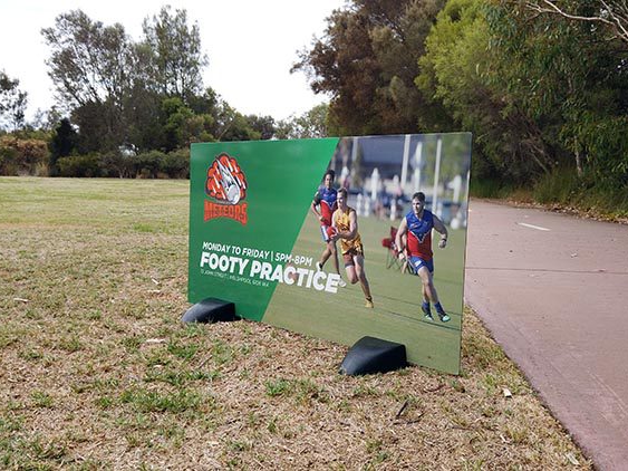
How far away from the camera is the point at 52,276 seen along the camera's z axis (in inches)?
200

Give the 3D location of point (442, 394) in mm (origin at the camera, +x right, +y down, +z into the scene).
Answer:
(589, 729, 2513)

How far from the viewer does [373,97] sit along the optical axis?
31.0 metres

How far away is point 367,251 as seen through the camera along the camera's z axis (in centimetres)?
284

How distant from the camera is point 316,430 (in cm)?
218

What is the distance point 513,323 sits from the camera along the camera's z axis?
3.76 m

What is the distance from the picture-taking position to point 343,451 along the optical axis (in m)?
2.02

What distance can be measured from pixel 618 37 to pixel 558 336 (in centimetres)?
794

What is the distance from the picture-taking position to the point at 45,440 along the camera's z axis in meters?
2.13

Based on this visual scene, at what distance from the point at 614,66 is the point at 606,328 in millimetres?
9578

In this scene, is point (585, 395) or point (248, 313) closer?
point (585, 395)

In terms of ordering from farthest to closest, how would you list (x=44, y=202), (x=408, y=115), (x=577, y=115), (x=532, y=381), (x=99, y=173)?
1. (x=99, y=173)
2. (x=408, y=115)
3. (x=44, y=202)
4. (x=577, y=115)
5. (x=532, y=381)

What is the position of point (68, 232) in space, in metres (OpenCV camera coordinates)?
(-3.58, -0.04, 8.24)

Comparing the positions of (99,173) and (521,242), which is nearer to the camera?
(521,242)

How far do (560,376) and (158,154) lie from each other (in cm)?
4061

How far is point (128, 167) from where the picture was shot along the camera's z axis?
131 ft

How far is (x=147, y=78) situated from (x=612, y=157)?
144 ft

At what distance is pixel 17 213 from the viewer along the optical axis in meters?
11.1

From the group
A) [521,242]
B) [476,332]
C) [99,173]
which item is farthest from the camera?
[99,173]

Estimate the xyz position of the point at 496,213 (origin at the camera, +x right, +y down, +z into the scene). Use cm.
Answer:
(483, -57, 1440)

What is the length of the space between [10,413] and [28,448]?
1.23ft

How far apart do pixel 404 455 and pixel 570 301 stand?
2919 mm

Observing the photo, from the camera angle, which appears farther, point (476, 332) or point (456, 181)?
point (476, 332)
